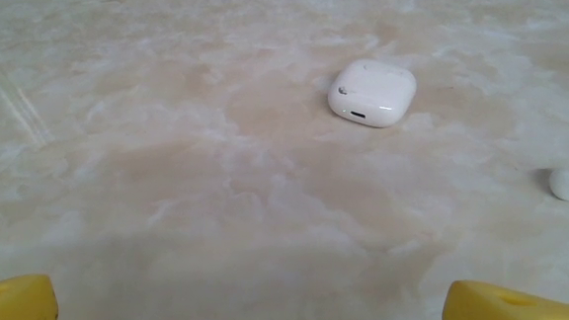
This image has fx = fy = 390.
- Camera-to-white charging case near x=372, y=93 range in inches?
- 8.6 inches, roughly.
- Before the grasp: does the white charging case near x=372, y=93 fit within a 3 inches grip aperture?
- yes
